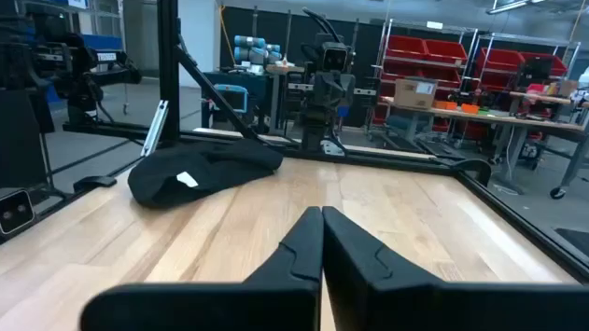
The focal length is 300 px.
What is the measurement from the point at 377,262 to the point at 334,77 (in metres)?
0.533

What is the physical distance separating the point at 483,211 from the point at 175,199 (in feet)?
1.816

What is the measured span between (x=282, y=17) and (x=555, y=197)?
411.6cm

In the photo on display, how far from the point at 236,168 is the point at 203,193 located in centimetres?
10.5

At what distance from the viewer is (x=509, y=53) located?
13.968 ft

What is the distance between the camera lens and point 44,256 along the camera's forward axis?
332 mm

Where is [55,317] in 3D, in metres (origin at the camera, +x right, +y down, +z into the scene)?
(-0.212, 0.135, 0.264)

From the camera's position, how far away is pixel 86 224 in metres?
0.397

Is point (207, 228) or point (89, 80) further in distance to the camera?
point (89, 80)

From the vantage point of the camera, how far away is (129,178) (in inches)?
19.15

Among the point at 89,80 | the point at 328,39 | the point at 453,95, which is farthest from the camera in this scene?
the point at 453,95

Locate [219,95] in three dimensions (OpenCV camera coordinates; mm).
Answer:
(-180, -168, 725)

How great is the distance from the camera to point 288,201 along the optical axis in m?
0.522

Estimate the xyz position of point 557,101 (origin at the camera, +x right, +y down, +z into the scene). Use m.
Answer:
(2.762, -0.676, 3.127)

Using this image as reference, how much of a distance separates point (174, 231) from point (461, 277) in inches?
14.87

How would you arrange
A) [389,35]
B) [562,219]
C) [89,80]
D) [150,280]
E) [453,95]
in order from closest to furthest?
[150,280]
[89,80]
[562,219]
[453,95]
[389,35]

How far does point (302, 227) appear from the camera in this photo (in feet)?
0.281

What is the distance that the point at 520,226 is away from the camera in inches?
20.04

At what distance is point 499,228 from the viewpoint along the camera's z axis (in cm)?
50.9

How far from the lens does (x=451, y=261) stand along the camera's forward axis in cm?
40.5

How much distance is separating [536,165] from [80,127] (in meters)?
4.809

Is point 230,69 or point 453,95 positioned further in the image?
point 453,95
